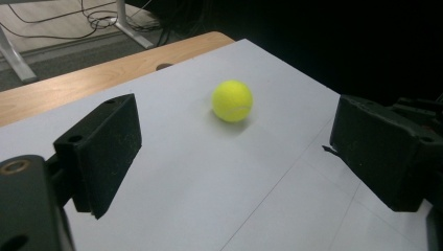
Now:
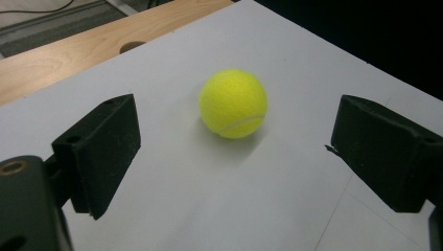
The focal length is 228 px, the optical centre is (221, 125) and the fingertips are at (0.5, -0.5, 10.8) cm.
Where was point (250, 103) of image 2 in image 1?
[241, 98]
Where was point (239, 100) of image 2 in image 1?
[235, 96]
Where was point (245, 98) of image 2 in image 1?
[238, 95]
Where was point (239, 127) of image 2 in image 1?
[234, 112]
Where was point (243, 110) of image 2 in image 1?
[238, 101]
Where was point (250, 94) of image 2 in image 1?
[242, 93]
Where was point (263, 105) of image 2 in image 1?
[250, 100]
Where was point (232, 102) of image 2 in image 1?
[231, 96]
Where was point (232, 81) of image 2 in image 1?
[232, 85]
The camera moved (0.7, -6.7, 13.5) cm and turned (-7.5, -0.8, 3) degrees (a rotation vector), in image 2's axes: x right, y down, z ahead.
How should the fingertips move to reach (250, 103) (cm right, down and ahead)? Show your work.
Match in image 1: (241, 98)
Lens distortion: small
With the camera's turn undone = (241, 98) rotated by (7.5, 0.8, -3) degrees = (242, 66)
Parallax in y = 66 - 103 = -37 px
Pixels from centre = 66 - 125 = -59 px
Depth = (focal length × move down - pixels from centre × move ahead) / parallax = (228 × (-6.7) - (-59) × 13.5) / (-37) = (-1527.6 - (-796.5)) / (-37) = -731.1 / (-37) = 19.8 cm
Right of the camera = (x - centre x) × depth / focal length = (250 - 221) × 19.8 / 228 = 2.5 cm
Down from the camera = (y - centre y) × depth / focal length = (103 - 125) × 19.8 / 228 = -1.9 cm
From the fingertips = (right, down, depth) - fingertips = (2.5, -1.9, 19.8) - (0.5, -0.5, 10.8) = (2.0, -1.4, 9.0) cm
Would the fingertips close on that exact spot? no
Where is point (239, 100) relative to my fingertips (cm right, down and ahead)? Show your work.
Match in image 1: (235, 96)
Lens distortion: small
With the camera's turn undone = (235, 96) rotated by (7.5, 0.8, -3) degrees = (236, 64)
Parallax in y = 64 - 100 = -36 px
Pixels from centre = 64 - 125 = -61 px
Depth = (focal length × move down - pixels from centre × move ahead) / parallax = (228 × (-6.7) - (-61) × 13.5) / (-36) = (-1527.6 - (-823.5)) / (-36) = -704.1 / (-36) = 19.6 cm
Right of the camera = (x - centre x) × depth / focal length = (239 - 221) × 19.6 / 228 = 1.5 cm
Down from the camera = (y - centre y) × depth / focal length = (100 - 125) × 19.6 / 228 = -2.1 cm
From the fingertips = (right, down, depth) - fingertips = (1.5, -2.1, 19.6) - (0.5, -0.5, 10.8) = (1.0, -1.6, 8.8) cm
Would the fingertips close on that exact spot? no
